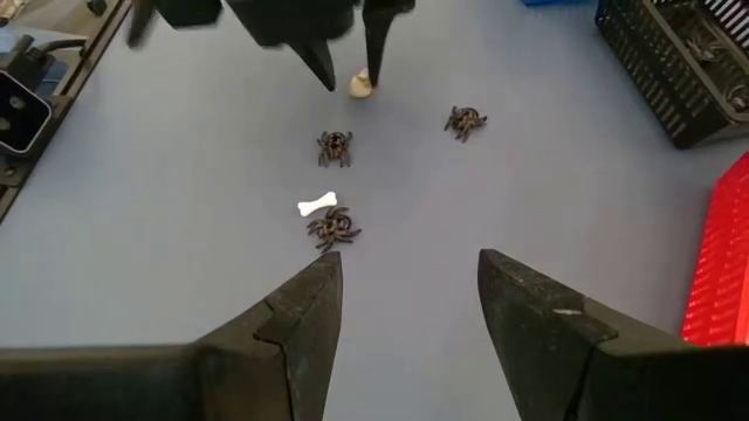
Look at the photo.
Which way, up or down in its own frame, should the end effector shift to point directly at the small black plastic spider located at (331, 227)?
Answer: down
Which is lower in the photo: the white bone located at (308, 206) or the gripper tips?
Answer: the gripper tips
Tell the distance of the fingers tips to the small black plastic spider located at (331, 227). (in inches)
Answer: 5.4 inches
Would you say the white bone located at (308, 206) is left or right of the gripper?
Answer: left
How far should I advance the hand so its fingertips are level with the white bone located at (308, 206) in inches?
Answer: 5.3 inches
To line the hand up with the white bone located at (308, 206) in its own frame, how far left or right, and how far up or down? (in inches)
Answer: left 2.1 inches, down 1.2 inches
